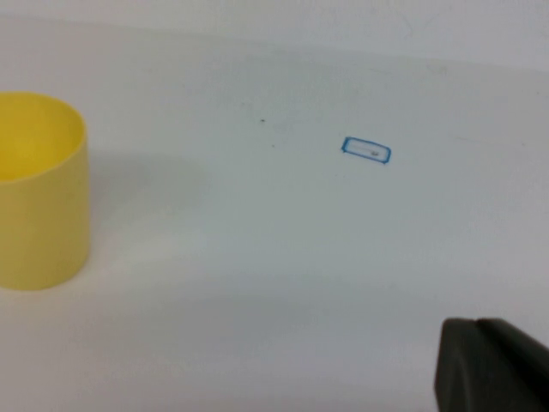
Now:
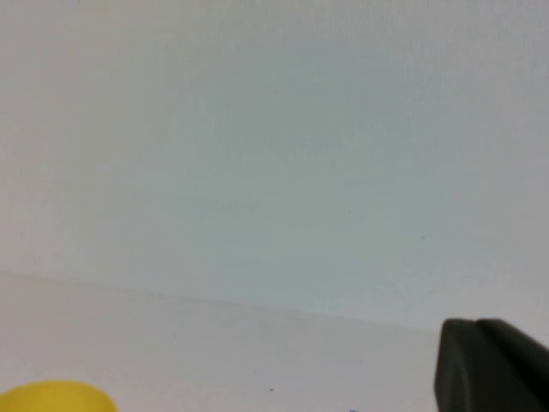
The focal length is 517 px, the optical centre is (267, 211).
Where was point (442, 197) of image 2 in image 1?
out of view
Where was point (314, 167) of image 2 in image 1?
out of view
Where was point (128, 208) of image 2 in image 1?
out of view
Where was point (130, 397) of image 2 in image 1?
[120, 135]
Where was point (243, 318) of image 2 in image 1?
[236, 58]
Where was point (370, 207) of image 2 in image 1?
out of view
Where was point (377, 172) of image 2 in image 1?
out of view
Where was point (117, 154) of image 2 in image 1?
out of view
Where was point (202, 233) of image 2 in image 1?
out of view
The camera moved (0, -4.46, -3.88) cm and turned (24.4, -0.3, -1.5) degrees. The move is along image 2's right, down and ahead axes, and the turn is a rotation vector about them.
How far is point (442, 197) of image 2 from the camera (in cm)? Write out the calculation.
Same point in image 1: out of view, so can't triangulate
Depth ≈ 55.5 cm
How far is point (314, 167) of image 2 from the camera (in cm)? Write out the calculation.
Same point in image 1: out of view, so can't triangulate
Depth ≈ 54.8 cm
